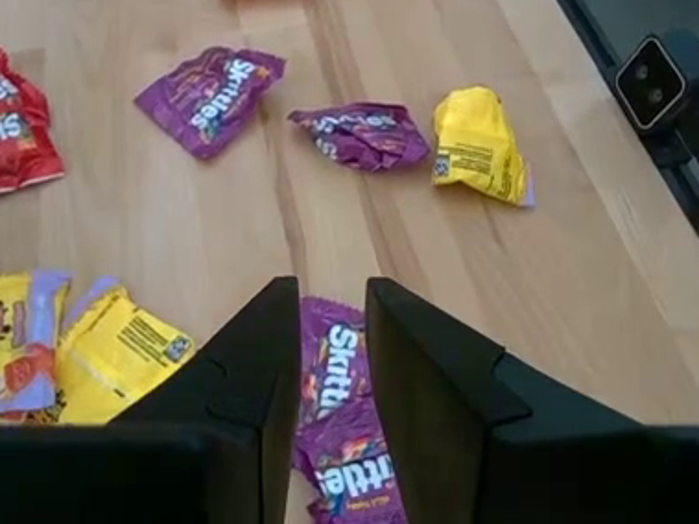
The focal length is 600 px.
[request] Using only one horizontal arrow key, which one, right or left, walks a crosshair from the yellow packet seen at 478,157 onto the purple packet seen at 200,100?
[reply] Left
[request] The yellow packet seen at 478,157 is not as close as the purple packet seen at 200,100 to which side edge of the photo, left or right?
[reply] Left
